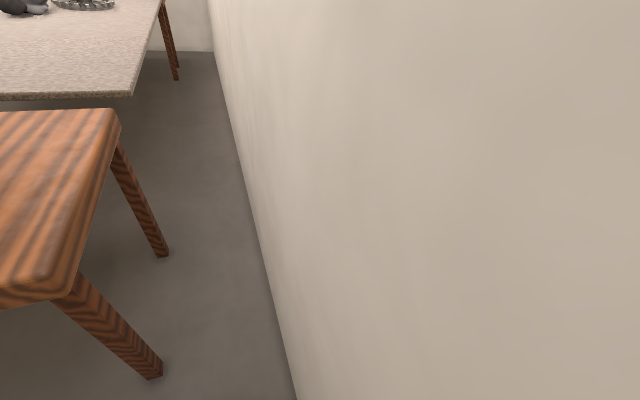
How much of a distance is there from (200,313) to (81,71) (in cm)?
109.5

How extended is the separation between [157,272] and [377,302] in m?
1.33

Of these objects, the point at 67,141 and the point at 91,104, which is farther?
the point at 91,104

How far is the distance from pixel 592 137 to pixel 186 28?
14.529 ft

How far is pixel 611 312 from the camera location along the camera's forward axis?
3.67 inches

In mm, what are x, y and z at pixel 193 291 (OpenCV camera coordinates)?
(-578, 418, 1218)

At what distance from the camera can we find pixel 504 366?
0.450ft

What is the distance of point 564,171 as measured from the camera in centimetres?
10.0

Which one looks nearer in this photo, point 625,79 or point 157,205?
point 625,79

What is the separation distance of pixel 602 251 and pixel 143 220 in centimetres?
134.8

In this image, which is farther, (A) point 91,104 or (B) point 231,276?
(A) point 91,104

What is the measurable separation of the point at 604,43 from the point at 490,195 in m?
0.07

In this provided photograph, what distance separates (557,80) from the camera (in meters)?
0.10

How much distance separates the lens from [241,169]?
6.235 feet

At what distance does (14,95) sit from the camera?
2.909 ft

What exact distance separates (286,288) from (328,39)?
0.69 metres

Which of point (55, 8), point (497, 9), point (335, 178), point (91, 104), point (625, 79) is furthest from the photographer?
point (91, 104)

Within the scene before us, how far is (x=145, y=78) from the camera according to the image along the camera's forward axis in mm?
2839

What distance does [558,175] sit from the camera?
0.334 feet

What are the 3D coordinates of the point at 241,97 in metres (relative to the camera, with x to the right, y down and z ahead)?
(-0.340, -0.444, 1.153)

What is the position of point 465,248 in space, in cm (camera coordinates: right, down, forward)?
(8.1, 2.7, 14.9)

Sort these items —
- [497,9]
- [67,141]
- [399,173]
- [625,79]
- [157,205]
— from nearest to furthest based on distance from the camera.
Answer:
[625,79] < [497,9] < [399,173] < [67,141] < [157,205]

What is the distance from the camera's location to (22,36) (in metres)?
1.27
